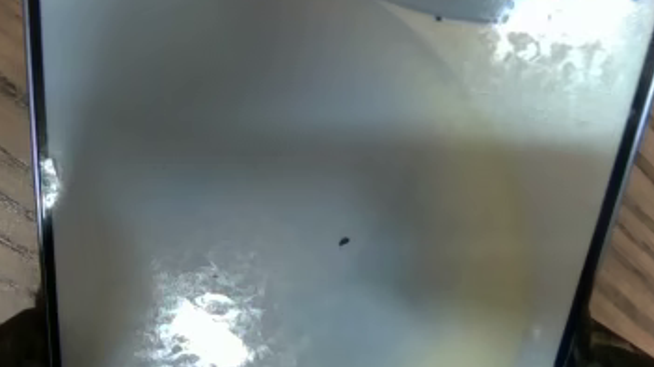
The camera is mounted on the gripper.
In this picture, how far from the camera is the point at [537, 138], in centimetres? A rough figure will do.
8 cm

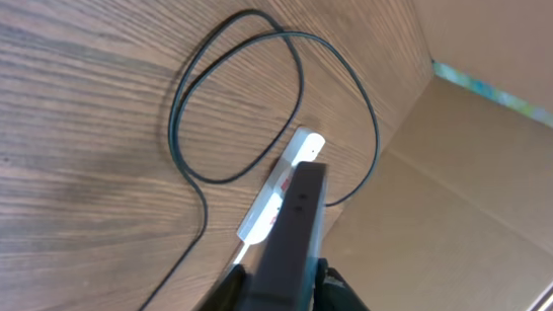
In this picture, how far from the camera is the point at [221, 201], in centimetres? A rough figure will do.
46 cm

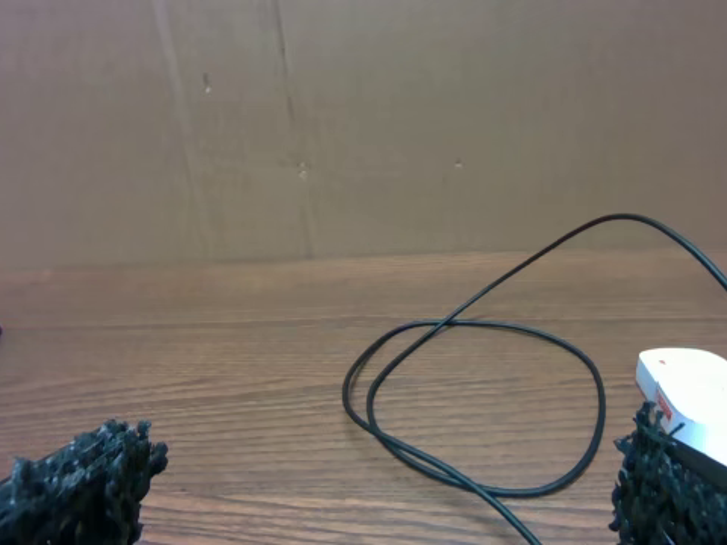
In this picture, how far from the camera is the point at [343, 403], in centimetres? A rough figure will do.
38 cm

